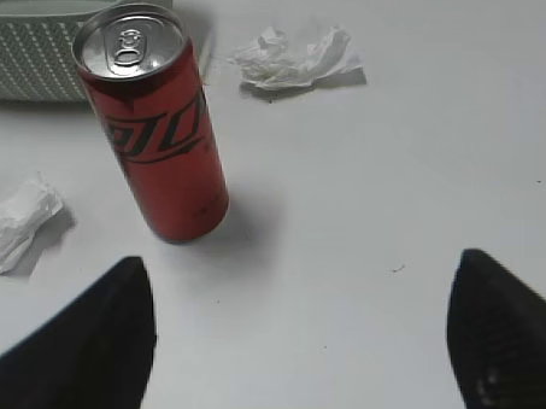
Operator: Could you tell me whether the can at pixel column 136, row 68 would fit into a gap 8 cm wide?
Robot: yes
